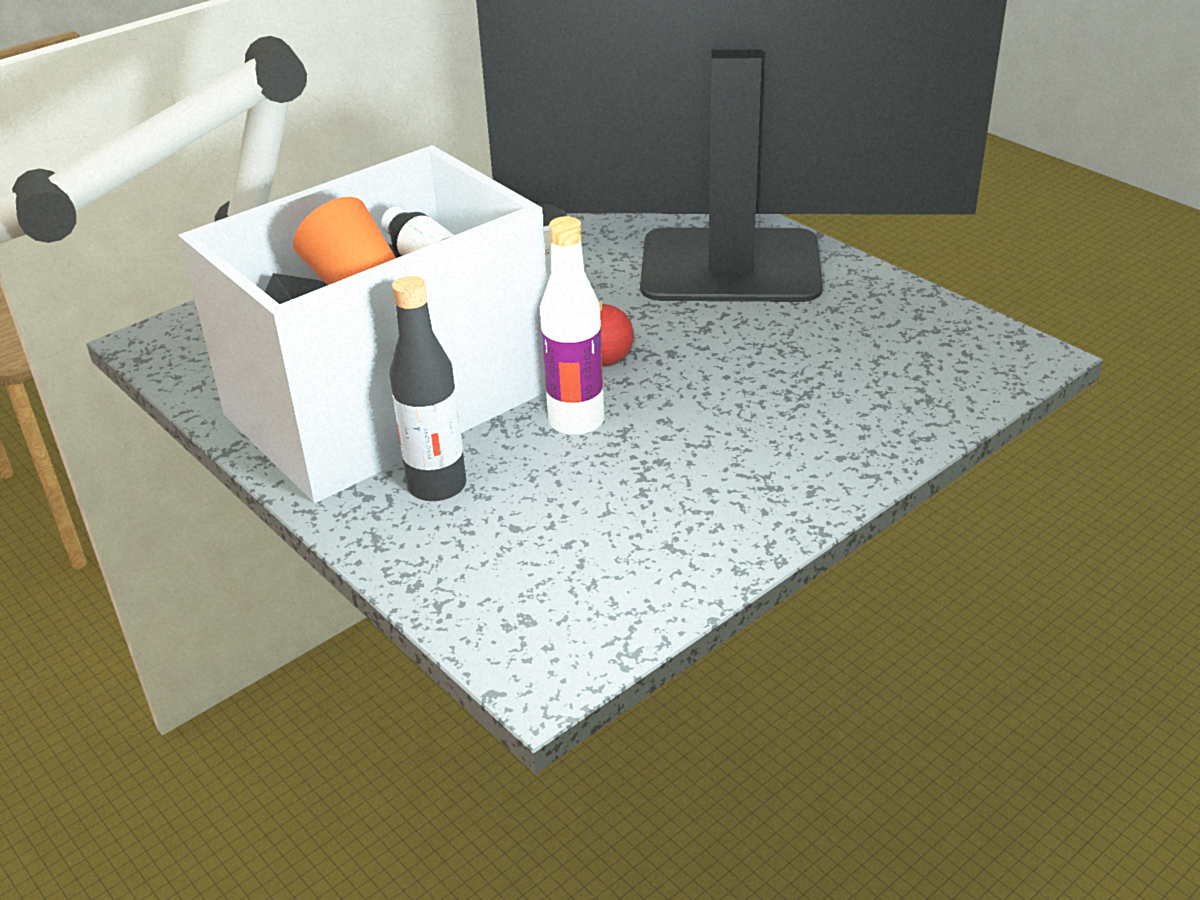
What's the distance from my viewpoint to the bottle at x=571, y=336? -> Approximately 1.35 meters.
Need the closer of pixel x=1007, y=313 and pixel x=775, y=269 to the camera. -> Pixel x=775, y=269.
Would the monitor at x=739, y=122 be farther from the viewpoint than pixel x=81, y=377? (yes/no) -> No.
The monitor at x=739, y=122 is how far from the bottle at x=571, y=336? -> Approximately 0.37 meters.
